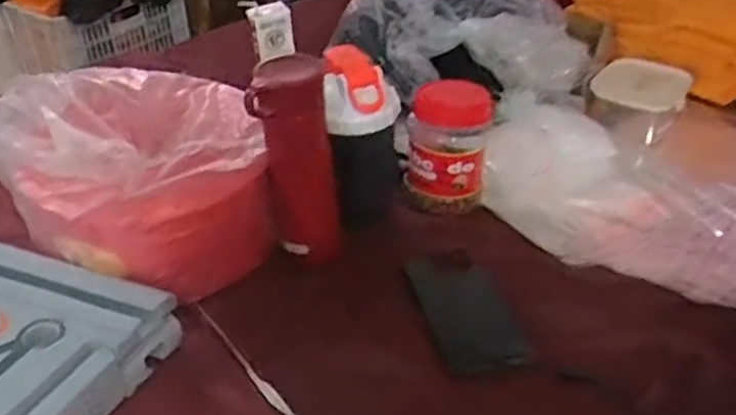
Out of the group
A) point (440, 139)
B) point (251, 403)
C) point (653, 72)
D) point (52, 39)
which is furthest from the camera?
point (52, 39)

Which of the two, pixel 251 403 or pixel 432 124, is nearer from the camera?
pixel 251 403

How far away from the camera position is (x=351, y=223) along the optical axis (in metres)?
0.87

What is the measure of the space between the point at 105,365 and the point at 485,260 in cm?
42.7

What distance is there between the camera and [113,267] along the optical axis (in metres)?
0.75

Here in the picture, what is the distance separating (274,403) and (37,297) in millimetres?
251

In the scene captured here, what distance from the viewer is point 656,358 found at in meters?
0.76

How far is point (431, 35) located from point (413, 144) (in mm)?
377

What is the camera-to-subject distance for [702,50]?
1307mm

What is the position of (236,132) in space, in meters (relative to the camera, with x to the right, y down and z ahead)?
(-0.151, -0.086, 0.860)

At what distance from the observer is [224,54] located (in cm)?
142.3

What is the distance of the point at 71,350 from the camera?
0.65 m

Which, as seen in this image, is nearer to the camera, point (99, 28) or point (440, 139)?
point (440, 139)

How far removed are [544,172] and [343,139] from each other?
0.31 meters

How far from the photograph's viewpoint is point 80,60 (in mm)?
2689

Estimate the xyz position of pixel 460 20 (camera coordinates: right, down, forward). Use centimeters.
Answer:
(14.7, -29.4, 118.2)

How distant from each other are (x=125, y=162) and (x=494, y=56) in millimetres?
617

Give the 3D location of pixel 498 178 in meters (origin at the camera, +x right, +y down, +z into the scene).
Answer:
(0.165, -0.037, 0.943)

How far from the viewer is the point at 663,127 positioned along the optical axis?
1.12 meters

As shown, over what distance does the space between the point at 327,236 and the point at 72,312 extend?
0.29 metres

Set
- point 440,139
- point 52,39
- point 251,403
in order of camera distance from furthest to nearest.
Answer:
point 52,39
point 440,139
point 251,403

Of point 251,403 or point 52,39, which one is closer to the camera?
point 251,403

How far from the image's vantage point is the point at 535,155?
1.00m
